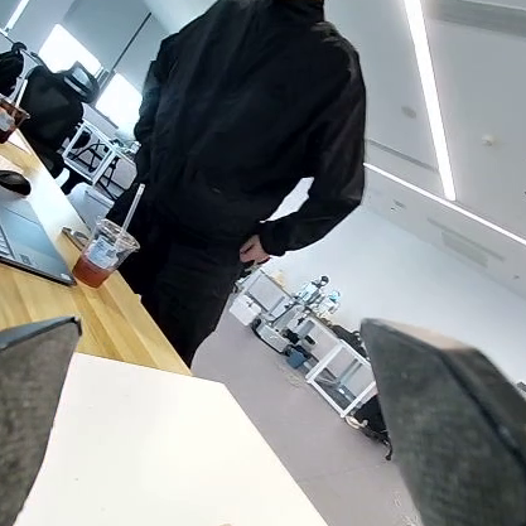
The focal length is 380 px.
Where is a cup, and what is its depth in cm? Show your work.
Position in the image: (111, 245)
Edges: (90, 242), (116, 269)
Size in pixels = √((116 - 90)² + (269 - 242)²) = 37 px
True size ≈ 7.1 cm
Depth = focal length × true size / size in pixels = 380 × 7.1 / 37 = 72.9 cm
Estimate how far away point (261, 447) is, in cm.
65.2
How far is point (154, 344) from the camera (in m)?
0.726
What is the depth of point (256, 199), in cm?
90.6
